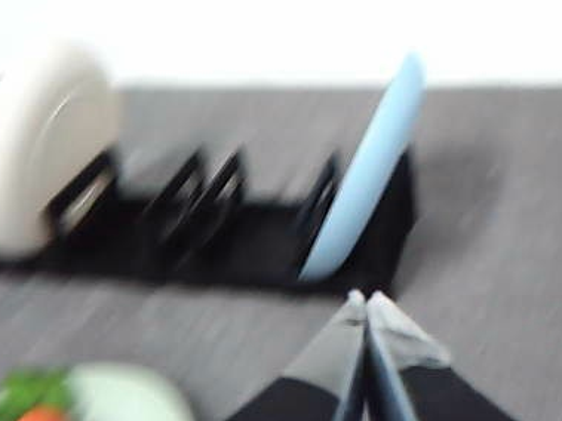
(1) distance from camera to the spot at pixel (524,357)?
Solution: 459 millimetres
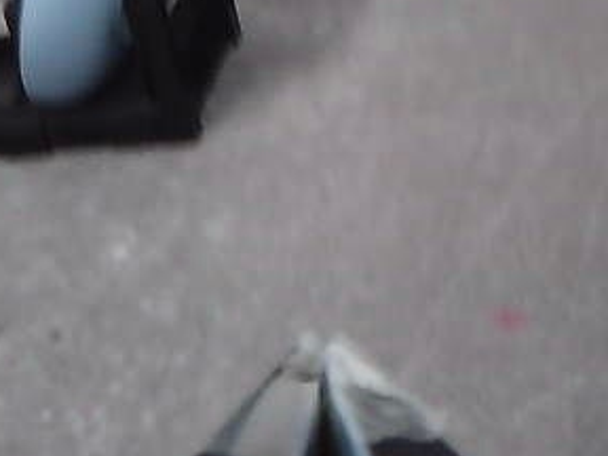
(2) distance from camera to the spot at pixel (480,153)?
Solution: 388 millimetres
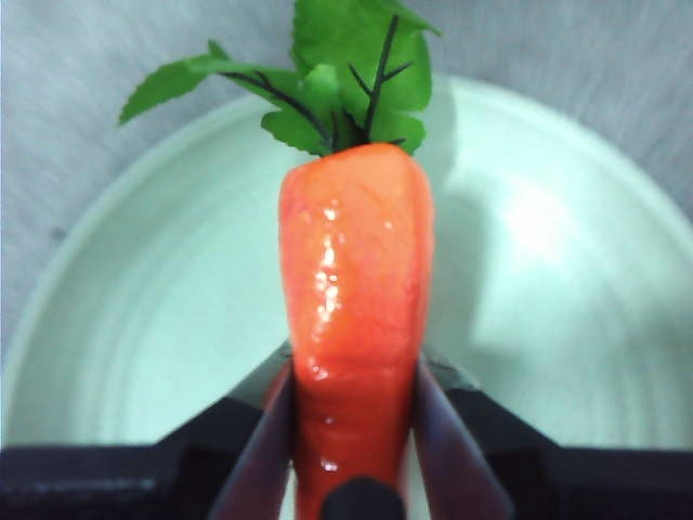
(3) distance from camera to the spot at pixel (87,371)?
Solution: 168 millimetres
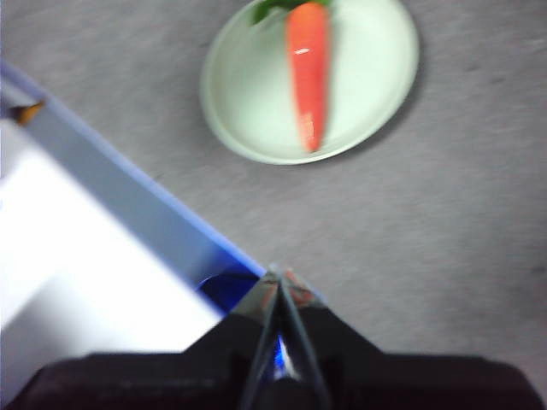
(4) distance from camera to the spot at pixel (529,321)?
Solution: 279 millimetres
